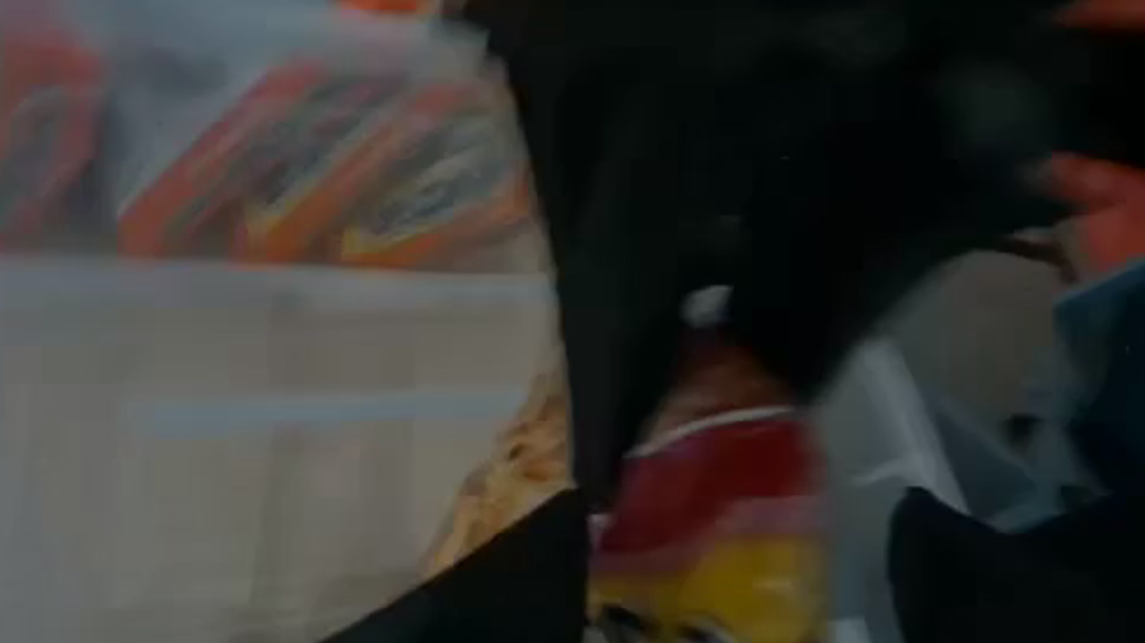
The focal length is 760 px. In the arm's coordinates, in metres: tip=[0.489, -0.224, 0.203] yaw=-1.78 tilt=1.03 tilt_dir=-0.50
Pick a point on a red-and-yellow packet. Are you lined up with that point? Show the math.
Red-and-yellow packet: at (713, 592)
Spot straight below the gripper: (749, 533)
Offset right in the image: about -0.002 m
Offset up in the image: about -0.008 m
Image right, in the arm's axes = (cos(yaw), sin(yaw)) = (cos(-1.78), sin(-1.78)) = (-0.208, -0.978)
Image up, in the arm's axes = (-sin(yaw), cos(yaw)) = (0.978, -0.208)
Move = offset right * image right + offset up * image up = -0.002 * (-0.208, -0.978) + (-0.008) * (0.978, -0.208) = (-0.007, 0.004) m
Target = tip + move = (0.489, -0.224) + (-0.007, 0.004) = (0.482, -0.220) m
Length of the move = sqrt((-0.007)^2 + 0.004^2) = 0.008 m
Lined up (within 0.02 m)? 0.008 < 0.02, so yes
